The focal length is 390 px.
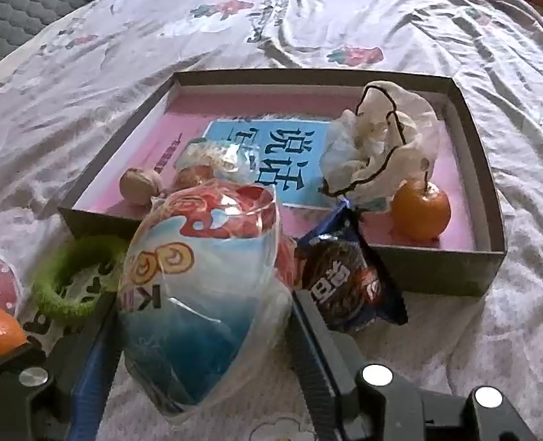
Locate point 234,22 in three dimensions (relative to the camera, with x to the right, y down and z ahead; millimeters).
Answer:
(-49, -310, 558)

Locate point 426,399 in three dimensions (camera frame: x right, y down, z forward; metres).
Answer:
(0.036, 0.040, 0.077)

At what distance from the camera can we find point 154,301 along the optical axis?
0.282 feet

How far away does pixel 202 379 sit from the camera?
0.278ft

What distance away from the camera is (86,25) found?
0.669m

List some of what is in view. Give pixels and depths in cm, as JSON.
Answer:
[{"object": "crumpled white bag", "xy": [381, 142], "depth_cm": 26.6}, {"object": "box", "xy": [488, 199], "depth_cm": 23.7}, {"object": "snack bag", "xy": [204, 295], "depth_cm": 8.7}]

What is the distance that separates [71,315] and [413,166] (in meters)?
0.225

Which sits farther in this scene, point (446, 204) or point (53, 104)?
point (53, 104)

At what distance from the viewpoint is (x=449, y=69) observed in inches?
16.13

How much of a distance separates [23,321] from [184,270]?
20.8cm

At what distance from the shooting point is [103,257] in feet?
0.840

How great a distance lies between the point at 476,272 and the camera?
202 mm

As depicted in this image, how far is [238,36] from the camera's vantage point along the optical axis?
0.516 metres

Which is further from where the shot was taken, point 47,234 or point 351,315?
point 47,234

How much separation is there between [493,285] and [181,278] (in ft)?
0.680

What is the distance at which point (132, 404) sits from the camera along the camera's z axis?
18.5cm

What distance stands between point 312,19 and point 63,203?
0.459 metres

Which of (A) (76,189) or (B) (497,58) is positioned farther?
(B) (497,58)
